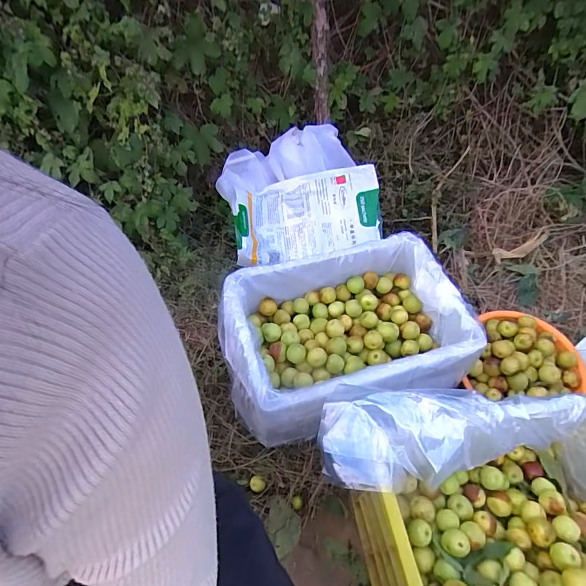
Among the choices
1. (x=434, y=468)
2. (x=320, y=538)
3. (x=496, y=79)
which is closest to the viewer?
(x=434, y=468)

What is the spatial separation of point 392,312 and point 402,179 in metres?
0.63

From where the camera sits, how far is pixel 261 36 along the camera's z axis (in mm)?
1242

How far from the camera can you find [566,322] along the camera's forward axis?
102.7cm

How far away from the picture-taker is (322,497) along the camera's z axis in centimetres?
74.5

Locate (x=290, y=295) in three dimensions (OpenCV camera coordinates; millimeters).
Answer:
(-7, 7, 865)

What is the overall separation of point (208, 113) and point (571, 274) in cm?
120.1

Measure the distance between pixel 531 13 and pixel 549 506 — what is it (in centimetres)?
125.7

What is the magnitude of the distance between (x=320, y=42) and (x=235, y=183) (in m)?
0.53

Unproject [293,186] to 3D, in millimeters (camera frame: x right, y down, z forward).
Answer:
(1, -309, 1135)

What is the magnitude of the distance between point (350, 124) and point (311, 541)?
4.315ft

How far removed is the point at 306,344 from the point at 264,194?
54.0 cm

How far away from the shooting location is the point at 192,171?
1304mm

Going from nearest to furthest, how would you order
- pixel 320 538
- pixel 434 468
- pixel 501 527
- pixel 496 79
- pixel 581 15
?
pixel 434 468, pixel 501 527, pixel 320 538, pixel 581 15, pixel 496 79

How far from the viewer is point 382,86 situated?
1346 millimetres

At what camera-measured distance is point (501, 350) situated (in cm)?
81.3

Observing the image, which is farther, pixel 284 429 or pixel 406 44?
pixel 406 44

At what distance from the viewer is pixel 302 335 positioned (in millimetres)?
821

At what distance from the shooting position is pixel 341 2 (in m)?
1.33

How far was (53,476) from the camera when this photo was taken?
0.14m

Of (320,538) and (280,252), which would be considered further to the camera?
(280,252)

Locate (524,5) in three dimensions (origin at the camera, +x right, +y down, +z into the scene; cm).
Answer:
(65.1, -80.7, 109.4)
